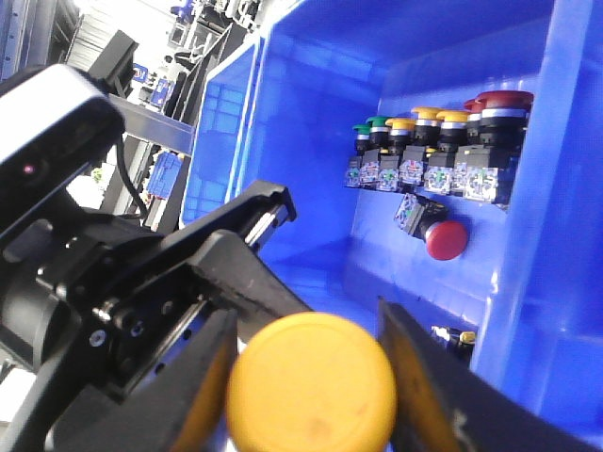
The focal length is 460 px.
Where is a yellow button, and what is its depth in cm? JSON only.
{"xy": [313, 386], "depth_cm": 9.3}
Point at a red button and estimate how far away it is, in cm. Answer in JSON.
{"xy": [447, 240], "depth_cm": 40.9}
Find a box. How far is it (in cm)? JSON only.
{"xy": [340, 63], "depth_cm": 56.5}
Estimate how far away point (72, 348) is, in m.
0.15
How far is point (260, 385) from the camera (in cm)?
9.4
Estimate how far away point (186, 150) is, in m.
1.01
